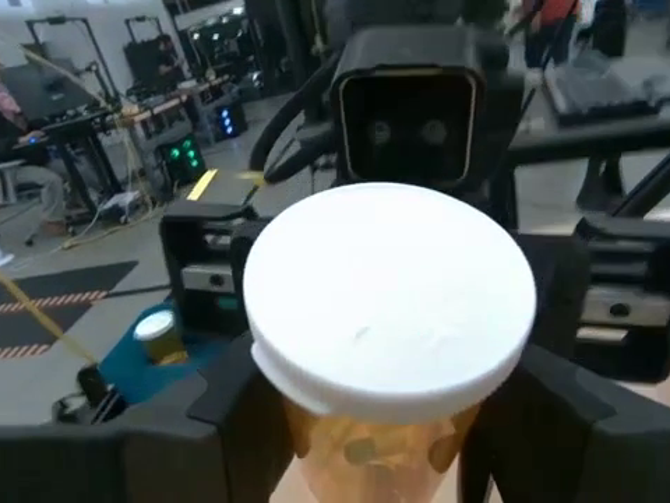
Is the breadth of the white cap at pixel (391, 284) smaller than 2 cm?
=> No.
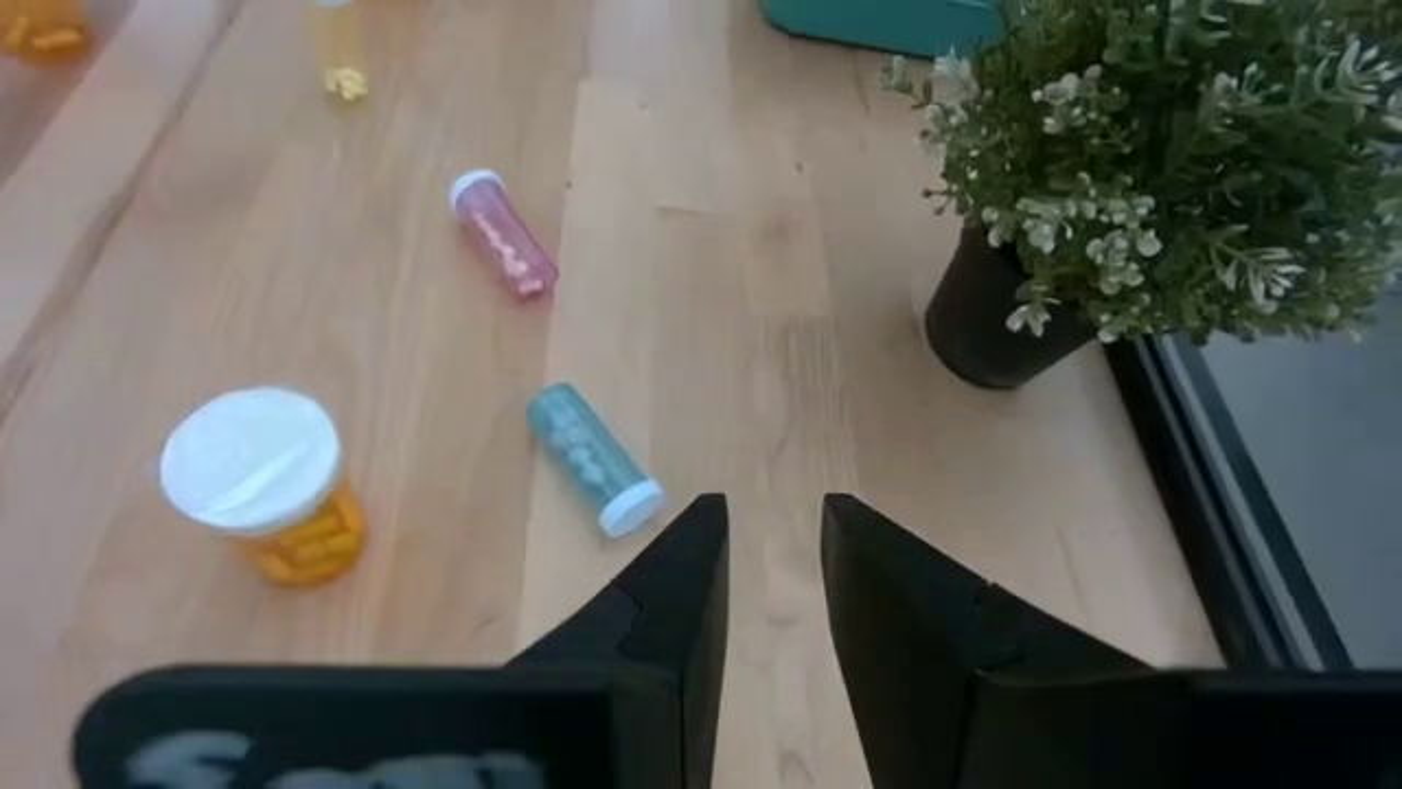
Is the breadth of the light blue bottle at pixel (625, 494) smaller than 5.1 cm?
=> Yes.
